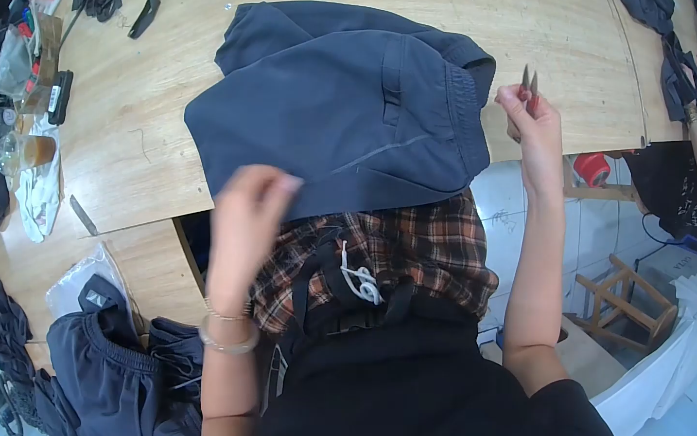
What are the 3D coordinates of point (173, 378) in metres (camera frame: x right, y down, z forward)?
(-0.296, 0.275, 0.390)

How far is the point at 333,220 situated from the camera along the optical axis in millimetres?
427

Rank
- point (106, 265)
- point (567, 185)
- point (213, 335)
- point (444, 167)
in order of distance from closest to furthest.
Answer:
point (213, 335) → point (444, 167) → point (106, 265) → point (567, 185)

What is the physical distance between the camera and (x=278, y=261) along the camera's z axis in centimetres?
42.4

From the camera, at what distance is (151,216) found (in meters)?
0.400

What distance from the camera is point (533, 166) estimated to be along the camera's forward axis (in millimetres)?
269

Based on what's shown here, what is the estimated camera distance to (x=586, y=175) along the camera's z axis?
0.577m

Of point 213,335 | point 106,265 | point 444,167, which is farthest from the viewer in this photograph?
point 106,265

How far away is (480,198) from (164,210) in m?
1.207

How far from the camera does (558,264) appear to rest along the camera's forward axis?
0.959 feet

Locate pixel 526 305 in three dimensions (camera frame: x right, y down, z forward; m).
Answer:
(0.226, 0.109, 0.318)

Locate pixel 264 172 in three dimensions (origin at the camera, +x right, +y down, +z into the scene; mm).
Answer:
(-91, -49, 314)

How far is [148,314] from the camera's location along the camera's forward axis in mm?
487

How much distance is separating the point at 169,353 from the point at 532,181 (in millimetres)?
608

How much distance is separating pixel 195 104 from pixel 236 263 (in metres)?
0.231

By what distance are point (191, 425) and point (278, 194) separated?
14.03 inches

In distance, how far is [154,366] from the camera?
1.181 feet

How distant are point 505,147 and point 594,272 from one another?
5.059ft

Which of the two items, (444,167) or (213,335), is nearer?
(213,335)

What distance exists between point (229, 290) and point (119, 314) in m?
0.416

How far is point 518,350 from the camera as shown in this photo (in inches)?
12.68

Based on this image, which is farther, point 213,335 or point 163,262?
point 163,262

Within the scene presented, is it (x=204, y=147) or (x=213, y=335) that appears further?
(x=204, y=147)
